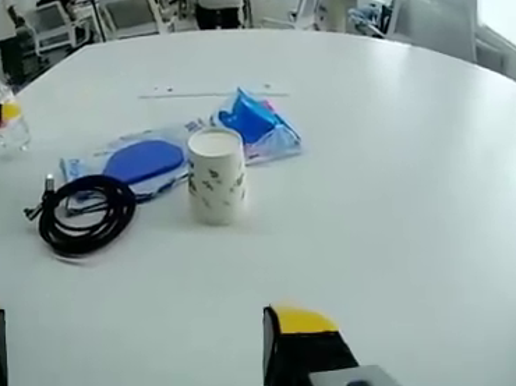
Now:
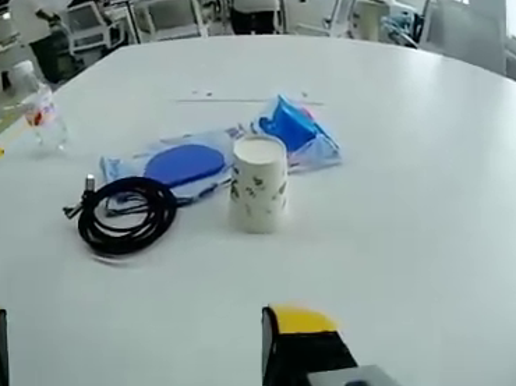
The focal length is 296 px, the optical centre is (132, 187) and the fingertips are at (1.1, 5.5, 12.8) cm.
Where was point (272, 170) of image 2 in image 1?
[228, 162]
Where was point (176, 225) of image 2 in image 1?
[135, 221]
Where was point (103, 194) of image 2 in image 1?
[63, 194]
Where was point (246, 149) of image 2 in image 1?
[201, 143]
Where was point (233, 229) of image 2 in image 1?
[193, 223]
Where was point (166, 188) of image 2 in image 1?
[125, 185]
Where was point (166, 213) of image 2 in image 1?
[125, 210]
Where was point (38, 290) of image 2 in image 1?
[4, 293]
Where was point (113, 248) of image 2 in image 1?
[74, 248]
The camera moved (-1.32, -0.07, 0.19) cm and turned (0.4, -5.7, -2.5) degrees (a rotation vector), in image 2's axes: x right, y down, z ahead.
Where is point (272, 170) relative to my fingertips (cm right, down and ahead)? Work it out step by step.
Same point in image 1: (228, 162)
Lens distortion: too large to triangulate
Depth by eye ≈ 24.5 cm
Right of the camera ≈ 12.7 cm
Down from the camera ≈ -1.5 cm
Offset = (right, down, depth) - fingertips = (12.7, -1.5, 24.5) - (1.1, 5.5, 12.8) = (11.6, -7.0, 11.7) cm
Between the fingers? no
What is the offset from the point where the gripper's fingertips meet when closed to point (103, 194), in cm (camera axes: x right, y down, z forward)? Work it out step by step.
Same point in image 1: (63, 194)
Lens distortion: too large to triangulate
Depth by eye ≈ 35.3 cm
Right of the camera = (x - centre x) × depth / focal length = (103 - 132) × 35.3 / 296 = -3.5 cm
Down from the camera = (y - centre y) × depth / focal length = (194 - 187) × 35.3 / 296 = 0.8 cm
Offset = (right, down, depth) - fingertips = (-3.5, 0.8, 35.3) - (1.1, 5.5, 12.8) = (-4.6, -4.7, 22.5) cm
Between the fingers? no
